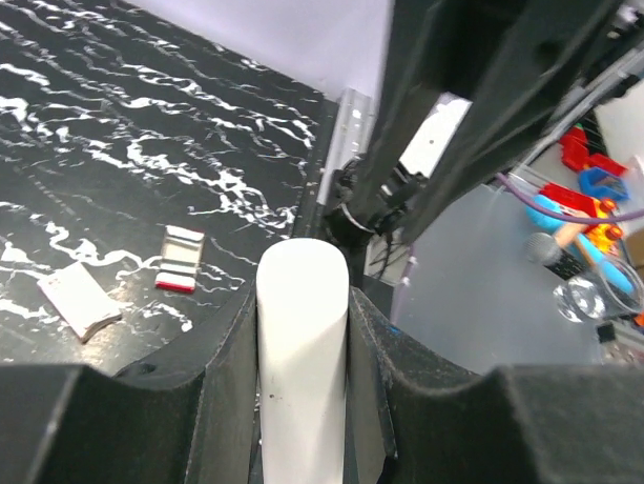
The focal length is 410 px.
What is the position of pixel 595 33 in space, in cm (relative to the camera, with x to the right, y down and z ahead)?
(8.7, -6.7, 13.3)

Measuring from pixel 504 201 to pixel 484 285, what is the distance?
0.651 ft

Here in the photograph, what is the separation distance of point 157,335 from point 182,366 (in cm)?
35.5

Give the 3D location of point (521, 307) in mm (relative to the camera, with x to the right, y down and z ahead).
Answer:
(299, 99, 624)

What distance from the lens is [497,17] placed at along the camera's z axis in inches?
6.09

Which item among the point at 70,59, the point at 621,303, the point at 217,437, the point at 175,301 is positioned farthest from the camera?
the point at 621,303

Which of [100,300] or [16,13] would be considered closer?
[100,300]

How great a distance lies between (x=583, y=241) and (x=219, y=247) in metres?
0.600

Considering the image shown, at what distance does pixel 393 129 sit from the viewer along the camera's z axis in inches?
6.40

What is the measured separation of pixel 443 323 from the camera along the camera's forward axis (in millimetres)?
551

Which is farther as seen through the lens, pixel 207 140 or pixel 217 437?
pixel 207 140

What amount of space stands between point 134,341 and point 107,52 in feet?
1.302

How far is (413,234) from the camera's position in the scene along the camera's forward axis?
16.9cm

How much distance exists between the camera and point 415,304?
0.546m

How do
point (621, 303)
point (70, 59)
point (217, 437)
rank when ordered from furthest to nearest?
1. point (621, 303)
2. point (70, 59)
3. point (217, 437)

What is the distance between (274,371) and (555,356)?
611 mm

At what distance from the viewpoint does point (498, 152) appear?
17.5 centimetres

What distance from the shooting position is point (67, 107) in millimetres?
474

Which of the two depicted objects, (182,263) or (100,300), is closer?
(100,300)

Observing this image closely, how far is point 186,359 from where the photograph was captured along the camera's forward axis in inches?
3.11

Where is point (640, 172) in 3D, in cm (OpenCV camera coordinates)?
(183.9, -40.4, 241.5)

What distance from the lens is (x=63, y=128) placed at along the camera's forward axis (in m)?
0.459

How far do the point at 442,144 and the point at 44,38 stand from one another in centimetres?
50.9
